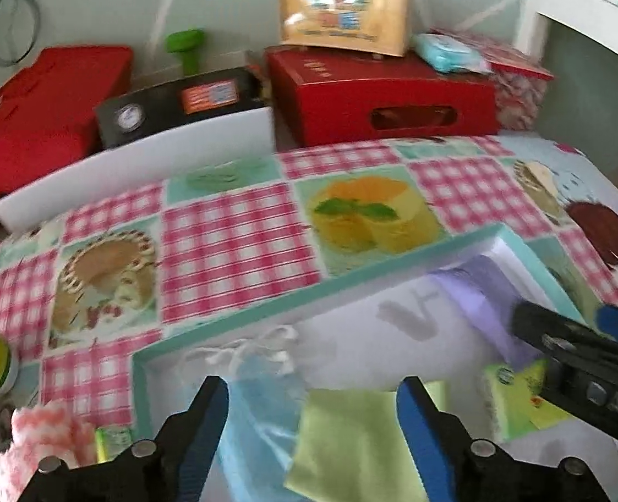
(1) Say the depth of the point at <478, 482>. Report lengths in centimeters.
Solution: 5.6 centimeters
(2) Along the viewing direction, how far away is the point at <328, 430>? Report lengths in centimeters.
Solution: 14.9 centimeters
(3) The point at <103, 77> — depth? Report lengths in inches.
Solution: 14.7 inches
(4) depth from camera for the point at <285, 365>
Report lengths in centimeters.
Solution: 19.2 centimeters
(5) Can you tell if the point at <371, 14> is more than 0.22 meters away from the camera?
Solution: Yes
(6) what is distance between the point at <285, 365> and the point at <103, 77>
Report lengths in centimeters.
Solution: 46.7 centimeters
